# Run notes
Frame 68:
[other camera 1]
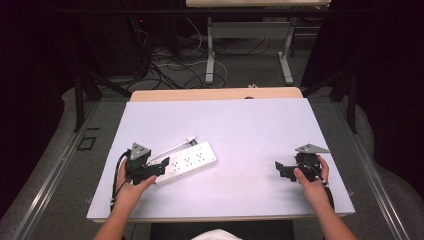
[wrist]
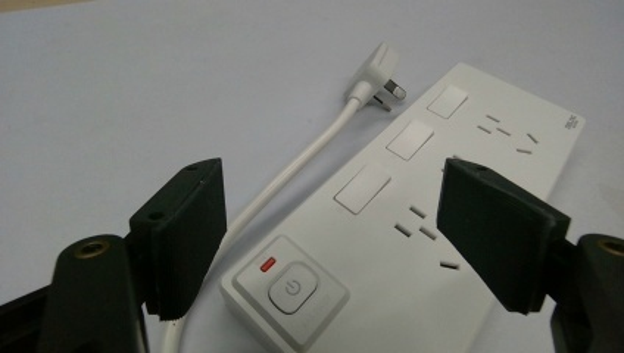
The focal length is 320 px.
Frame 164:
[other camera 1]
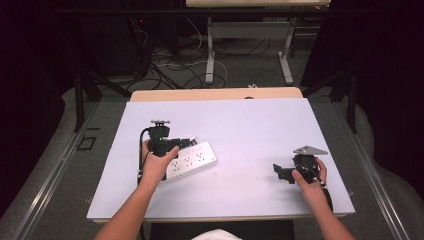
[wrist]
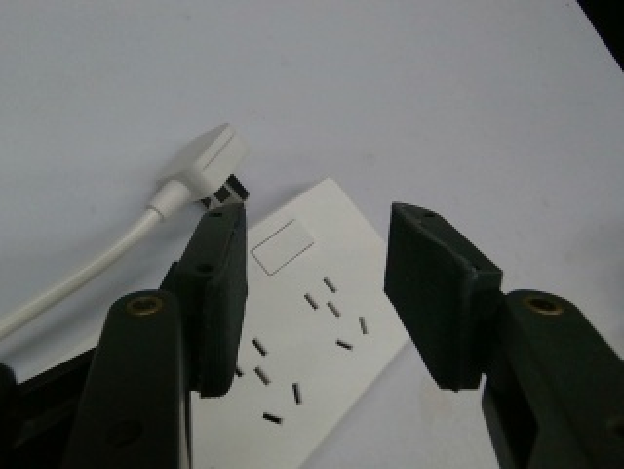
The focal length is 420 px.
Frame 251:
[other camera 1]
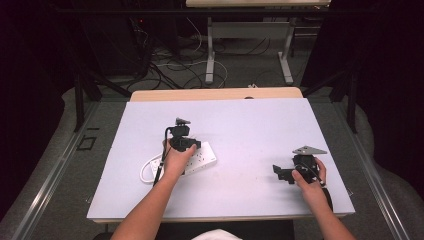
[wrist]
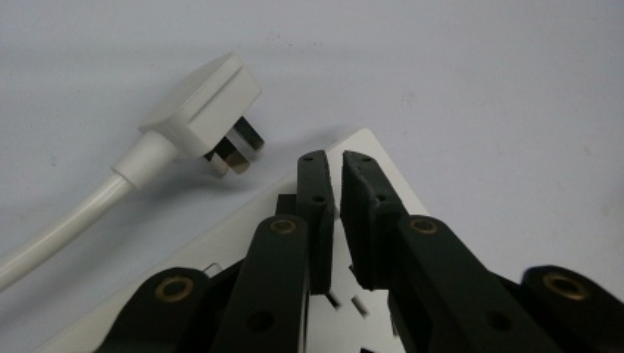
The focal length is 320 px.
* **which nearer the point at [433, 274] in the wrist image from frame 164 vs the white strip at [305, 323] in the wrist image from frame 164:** point at [433, 274] in the wrist image from frame 164
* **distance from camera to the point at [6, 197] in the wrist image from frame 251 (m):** 0.102
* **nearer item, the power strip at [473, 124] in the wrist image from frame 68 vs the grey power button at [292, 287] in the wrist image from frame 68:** grey power button
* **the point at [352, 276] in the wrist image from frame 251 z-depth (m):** 0.112
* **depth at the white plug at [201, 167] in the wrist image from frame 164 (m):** 0.176
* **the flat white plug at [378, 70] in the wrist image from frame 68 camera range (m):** 0.198
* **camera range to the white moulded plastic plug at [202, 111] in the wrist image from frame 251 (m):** 0.097
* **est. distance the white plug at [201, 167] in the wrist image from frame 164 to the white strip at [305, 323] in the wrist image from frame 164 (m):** 0.079
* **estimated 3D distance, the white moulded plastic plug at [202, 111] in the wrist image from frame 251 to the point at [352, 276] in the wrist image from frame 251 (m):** 0.074
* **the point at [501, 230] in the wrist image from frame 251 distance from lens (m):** 0.178
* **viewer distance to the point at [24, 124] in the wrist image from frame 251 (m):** 0.109
